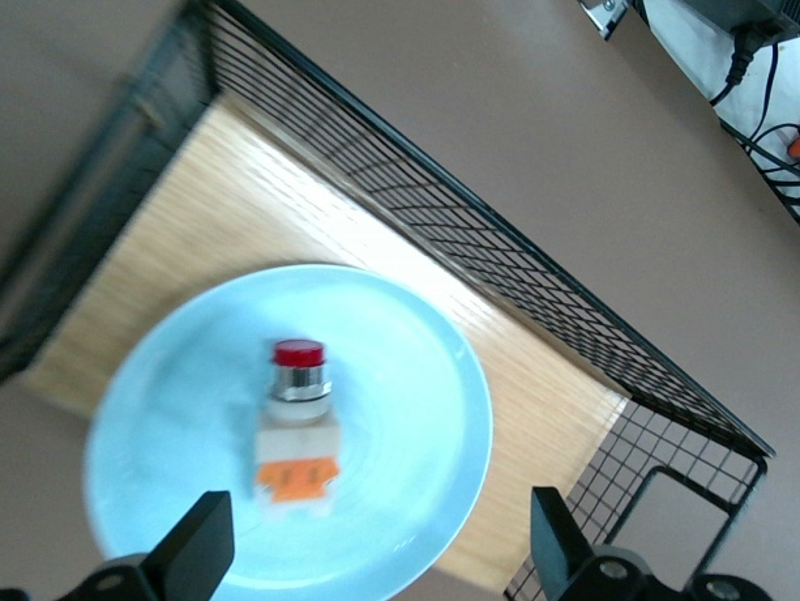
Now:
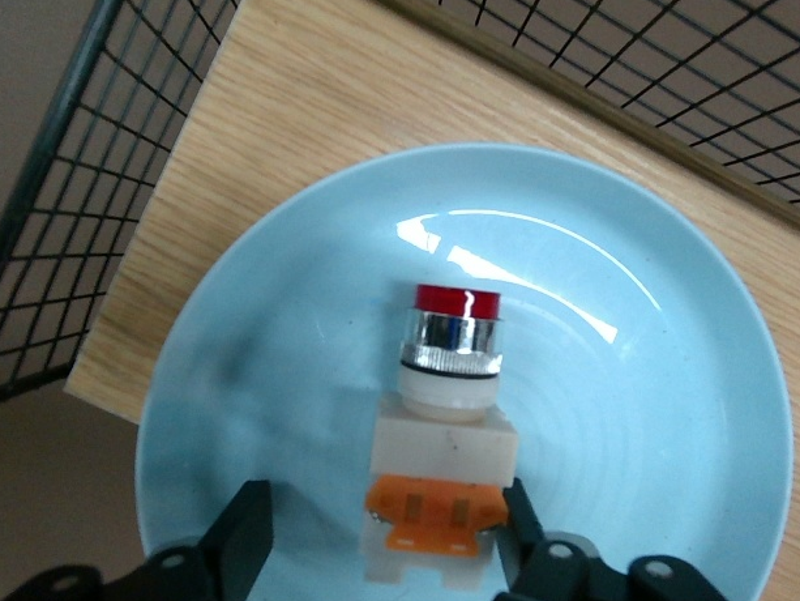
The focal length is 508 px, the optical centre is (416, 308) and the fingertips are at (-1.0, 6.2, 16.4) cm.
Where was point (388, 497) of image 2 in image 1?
[271, 474]
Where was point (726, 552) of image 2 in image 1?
[455, 488]
